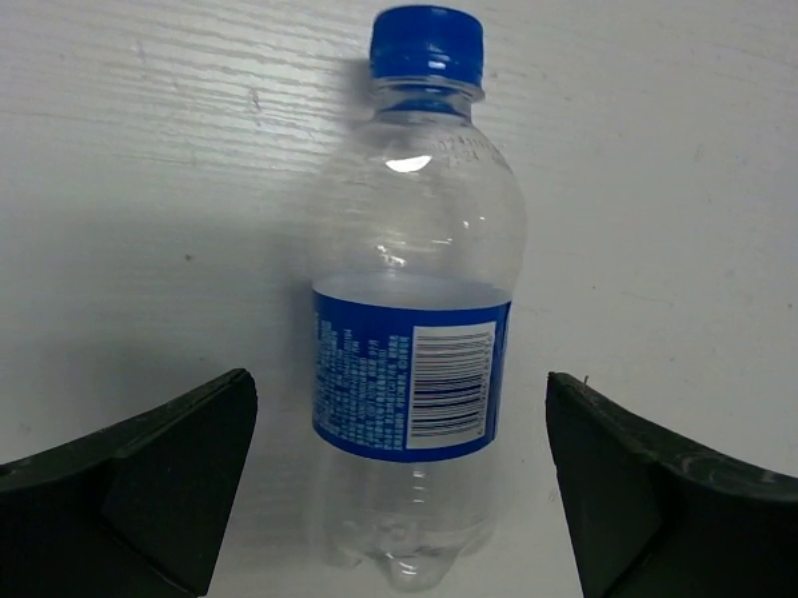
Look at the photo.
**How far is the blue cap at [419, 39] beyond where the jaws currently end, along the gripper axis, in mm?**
51 mm

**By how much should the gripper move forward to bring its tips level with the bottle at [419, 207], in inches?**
1.9 in

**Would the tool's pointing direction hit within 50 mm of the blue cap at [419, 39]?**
no

